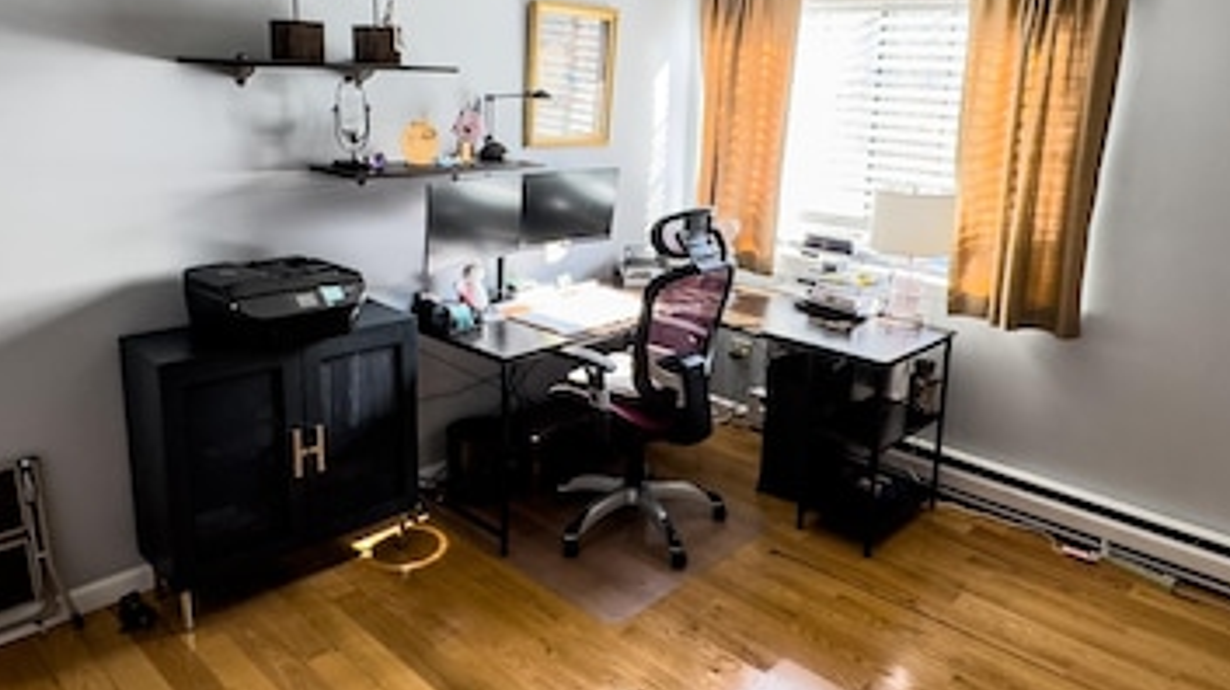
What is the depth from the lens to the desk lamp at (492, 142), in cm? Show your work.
Edges: (505, 92), (505, 162)
Real size across the line of sight ~ 25.5 cm
Size in the image = 162 - 92 = 70 px
Focal length ~ 890 px
Depth = focal length * real size / size in the image = 890 * 25.5 / 70 = 324.2 cm
